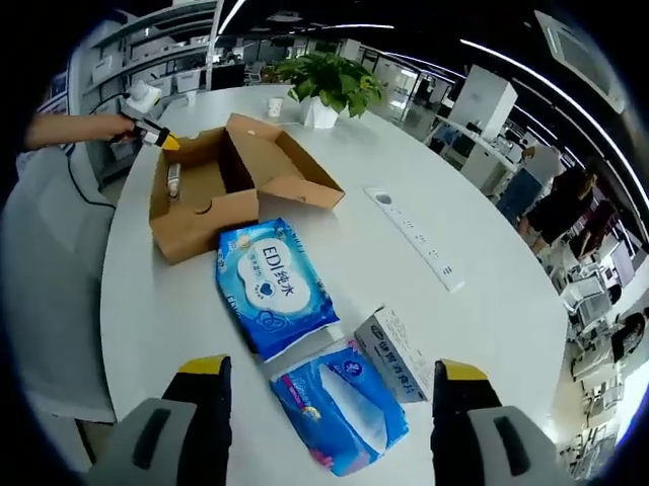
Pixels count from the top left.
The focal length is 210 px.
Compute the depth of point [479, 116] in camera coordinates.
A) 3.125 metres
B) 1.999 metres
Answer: A
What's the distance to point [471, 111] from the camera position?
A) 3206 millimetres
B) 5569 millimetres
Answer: A
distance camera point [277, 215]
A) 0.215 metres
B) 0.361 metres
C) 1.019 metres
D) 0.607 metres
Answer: B
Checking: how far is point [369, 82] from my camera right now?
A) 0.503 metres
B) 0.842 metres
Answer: A
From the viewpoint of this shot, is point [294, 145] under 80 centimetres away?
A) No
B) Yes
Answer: B
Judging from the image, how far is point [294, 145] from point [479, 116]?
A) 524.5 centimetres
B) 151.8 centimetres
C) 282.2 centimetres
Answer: A
